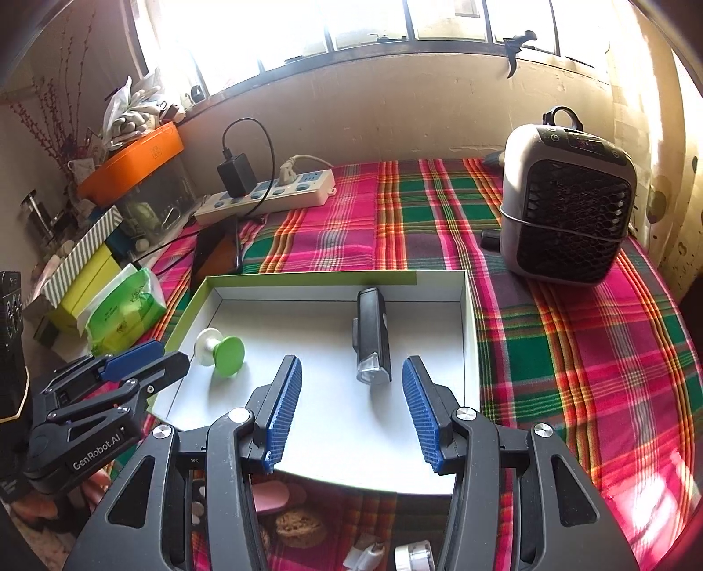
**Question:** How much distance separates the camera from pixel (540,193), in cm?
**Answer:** Maybe 14.4 centimeters.

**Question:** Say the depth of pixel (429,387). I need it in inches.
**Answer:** I'd say 3.6 inches.

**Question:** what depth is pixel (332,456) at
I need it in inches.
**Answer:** Somewhere near 5.9 inches.

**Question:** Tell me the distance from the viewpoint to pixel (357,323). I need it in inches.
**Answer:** The depth is 7.6 inches.

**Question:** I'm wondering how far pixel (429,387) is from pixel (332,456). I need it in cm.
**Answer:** 9.9 centimeters

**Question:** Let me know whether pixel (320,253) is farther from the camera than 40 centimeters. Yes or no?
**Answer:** No

